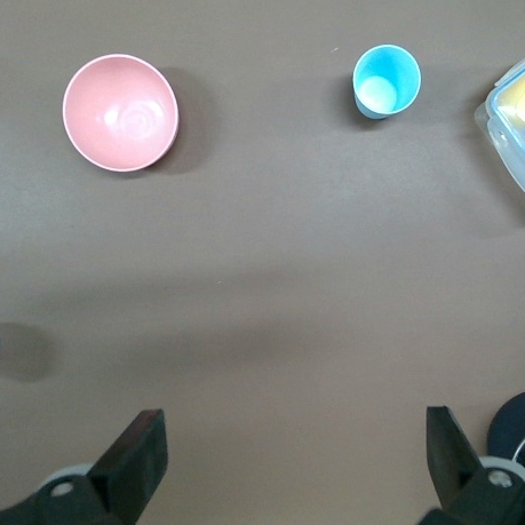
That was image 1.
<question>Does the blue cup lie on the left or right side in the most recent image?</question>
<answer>Right.</answer>
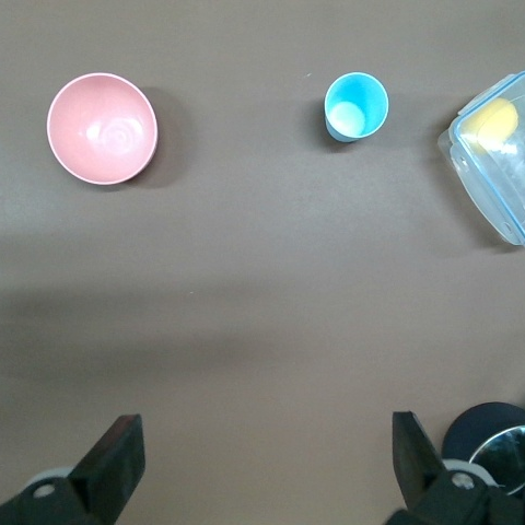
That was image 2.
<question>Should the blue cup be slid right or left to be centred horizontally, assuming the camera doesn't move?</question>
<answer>Left.</answer>
